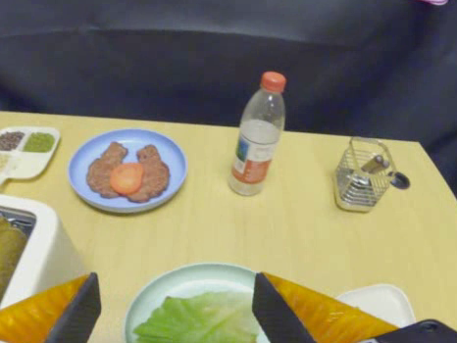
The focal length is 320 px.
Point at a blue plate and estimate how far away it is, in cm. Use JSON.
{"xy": [135, 138], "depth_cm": 60.8}
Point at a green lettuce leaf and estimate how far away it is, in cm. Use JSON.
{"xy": [196, 334], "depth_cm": 28.8}
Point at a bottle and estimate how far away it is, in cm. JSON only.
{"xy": [262, 125], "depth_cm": 43.2}
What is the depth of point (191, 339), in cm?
28.2
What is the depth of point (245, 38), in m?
0.680
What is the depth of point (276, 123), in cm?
42.9
